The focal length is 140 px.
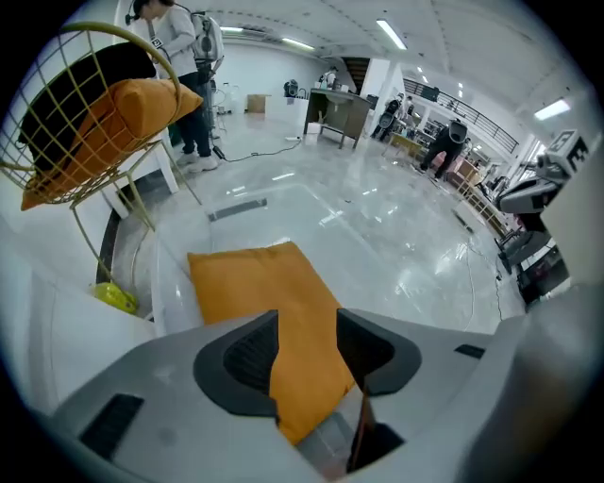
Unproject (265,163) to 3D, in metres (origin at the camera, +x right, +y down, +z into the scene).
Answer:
(-0.342, -0.684, 1.126)

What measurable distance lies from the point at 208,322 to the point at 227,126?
3169 mm

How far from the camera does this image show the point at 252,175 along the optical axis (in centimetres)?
96.7

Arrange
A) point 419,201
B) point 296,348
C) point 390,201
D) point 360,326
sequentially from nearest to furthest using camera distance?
point 360,326 → point 296,348 → point 390,201 → point 419,201

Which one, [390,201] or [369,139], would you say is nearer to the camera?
[390,201]

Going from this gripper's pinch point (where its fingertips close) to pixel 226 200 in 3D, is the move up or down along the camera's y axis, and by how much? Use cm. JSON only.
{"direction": "up", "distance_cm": 30.0}

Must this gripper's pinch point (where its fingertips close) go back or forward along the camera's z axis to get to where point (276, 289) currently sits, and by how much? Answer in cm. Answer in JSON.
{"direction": "forward", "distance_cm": 25.7}

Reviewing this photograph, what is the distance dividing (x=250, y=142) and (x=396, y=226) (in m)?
1.798

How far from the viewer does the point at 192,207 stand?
0.687m

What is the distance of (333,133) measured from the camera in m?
2.391

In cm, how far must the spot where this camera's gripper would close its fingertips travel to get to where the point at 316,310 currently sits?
26.4

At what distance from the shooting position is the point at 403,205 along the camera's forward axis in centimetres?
109.2

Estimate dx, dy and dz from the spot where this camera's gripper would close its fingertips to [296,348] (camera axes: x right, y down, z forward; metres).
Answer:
(-0.026, 0.175, 0.156)

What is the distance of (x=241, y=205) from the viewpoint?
38.7cm

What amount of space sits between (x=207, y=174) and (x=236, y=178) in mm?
280

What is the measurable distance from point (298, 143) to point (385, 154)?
1.742 meters

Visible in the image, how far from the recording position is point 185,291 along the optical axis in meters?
0.275

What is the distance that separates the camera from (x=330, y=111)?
1754mm

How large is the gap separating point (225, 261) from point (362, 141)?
11.577 ft

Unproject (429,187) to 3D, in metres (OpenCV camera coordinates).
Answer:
(1.905, -0.846, 1.697)

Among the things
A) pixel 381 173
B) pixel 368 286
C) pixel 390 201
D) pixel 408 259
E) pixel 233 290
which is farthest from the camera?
pixel 381 173

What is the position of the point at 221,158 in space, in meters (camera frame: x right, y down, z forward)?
(-0.711, -0.711, 1.013)

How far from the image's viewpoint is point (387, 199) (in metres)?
1.085

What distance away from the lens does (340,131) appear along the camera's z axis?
69.58 inches

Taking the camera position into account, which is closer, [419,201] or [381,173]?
[419,201]

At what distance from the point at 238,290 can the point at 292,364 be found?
0.216 m

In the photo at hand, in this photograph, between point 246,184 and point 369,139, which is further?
point 369,139
